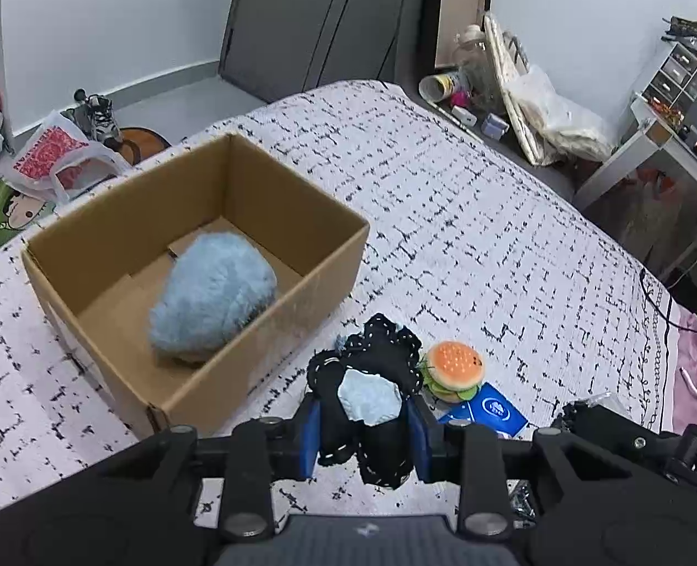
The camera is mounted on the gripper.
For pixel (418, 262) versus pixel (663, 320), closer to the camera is pixel (418, 262).
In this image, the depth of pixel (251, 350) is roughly 22.6cm.
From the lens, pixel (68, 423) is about 22.7cm away.
